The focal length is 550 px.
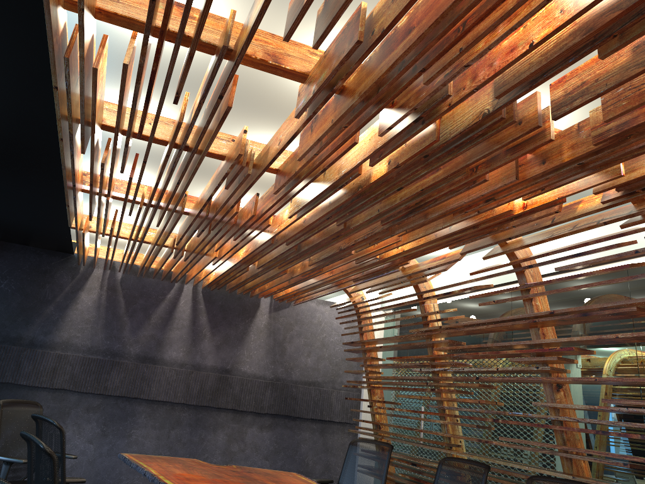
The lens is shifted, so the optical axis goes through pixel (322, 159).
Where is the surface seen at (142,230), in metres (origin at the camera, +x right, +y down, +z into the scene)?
(-2.25, 0.89, 6.87)

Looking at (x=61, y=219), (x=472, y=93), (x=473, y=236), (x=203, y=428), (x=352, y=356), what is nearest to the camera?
(x=472, y=93)

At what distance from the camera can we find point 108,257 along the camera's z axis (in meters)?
7.43

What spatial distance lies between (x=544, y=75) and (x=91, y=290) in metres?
7.34

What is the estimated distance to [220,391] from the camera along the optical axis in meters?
8.09

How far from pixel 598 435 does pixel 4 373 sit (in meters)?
7.02

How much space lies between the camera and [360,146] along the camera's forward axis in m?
3.51

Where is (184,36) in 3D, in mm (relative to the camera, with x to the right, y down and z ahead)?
(-687, -607, 2746)

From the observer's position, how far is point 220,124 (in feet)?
10.5

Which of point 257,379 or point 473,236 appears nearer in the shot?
point 473,236

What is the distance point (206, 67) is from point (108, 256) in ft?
15.8

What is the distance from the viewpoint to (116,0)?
2656mm

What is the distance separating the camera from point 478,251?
23.7 ft

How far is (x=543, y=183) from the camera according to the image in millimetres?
3477

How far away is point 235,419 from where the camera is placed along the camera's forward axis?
8067 millimetres

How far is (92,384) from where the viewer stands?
24.7ft

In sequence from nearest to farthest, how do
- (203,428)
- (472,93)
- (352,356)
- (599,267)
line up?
(472,93), (599,267), (203,428), (352,356)

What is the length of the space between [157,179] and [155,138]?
15.5 inches

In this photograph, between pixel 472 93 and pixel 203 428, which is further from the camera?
pixel 203 428

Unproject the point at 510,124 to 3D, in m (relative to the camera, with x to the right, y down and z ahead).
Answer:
(0.96, -0.18, 2.81)

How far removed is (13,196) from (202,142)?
2838 millimetres

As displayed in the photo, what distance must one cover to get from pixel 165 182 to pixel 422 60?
251 cm

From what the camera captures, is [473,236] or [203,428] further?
[203,428]
